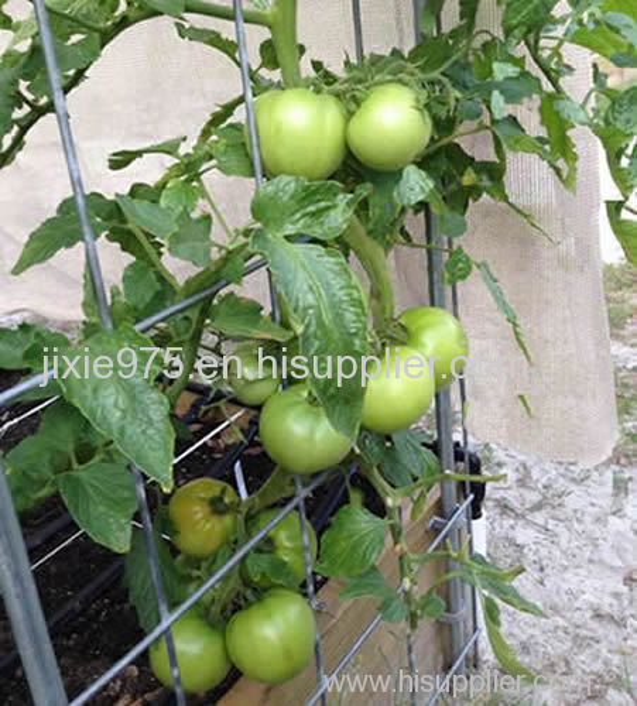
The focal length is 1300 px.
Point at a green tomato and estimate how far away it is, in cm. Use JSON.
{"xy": [300, 133], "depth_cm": 95.9}
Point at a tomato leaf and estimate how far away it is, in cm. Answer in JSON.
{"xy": [322, 319], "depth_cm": 85.6}
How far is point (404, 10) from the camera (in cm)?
130.4
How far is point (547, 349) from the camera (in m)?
1.368
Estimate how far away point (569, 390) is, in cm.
138.6
